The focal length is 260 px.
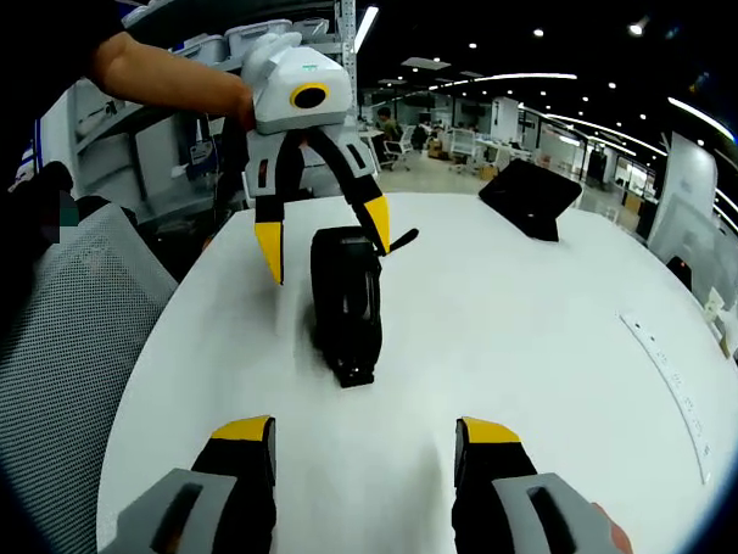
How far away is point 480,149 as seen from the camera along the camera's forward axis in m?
4.06

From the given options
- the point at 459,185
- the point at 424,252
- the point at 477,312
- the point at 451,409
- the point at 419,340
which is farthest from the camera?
the point at 459,185

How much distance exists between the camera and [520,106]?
152.37 inches

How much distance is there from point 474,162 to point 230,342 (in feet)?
16.09

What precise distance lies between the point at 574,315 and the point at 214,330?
0.40m

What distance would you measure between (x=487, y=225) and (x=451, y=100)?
576.8 cm

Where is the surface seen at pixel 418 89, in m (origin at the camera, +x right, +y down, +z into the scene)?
(1.075, -4.133, 4.486)

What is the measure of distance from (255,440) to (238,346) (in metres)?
0.15

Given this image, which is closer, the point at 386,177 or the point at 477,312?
the point at 477,312

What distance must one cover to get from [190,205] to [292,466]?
1.21 m

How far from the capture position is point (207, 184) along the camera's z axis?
1078mm

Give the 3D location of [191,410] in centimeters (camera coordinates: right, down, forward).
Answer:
(-13.9, 10.2, 14.6)

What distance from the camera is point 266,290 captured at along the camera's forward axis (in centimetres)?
27.6

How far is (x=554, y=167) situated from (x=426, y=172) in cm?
268.4

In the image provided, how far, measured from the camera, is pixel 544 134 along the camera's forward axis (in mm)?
3705

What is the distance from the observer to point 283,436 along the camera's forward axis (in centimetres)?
14.0

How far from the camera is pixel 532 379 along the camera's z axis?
0.17m

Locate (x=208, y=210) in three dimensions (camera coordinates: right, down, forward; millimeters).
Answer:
(-683, -298, 927)

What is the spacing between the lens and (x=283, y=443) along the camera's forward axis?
135 millimetres

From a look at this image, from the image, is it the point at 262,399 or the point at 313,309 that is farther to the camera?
the point at 313,309

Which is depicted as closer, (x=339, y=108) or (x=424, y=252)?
(x=339, y=108)

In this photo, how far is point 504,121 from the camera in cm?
413.4

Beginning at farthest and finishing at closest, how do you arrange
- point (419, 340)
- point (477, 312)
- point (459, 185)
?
point (459, 185), point (477, 312), point (419, 340)
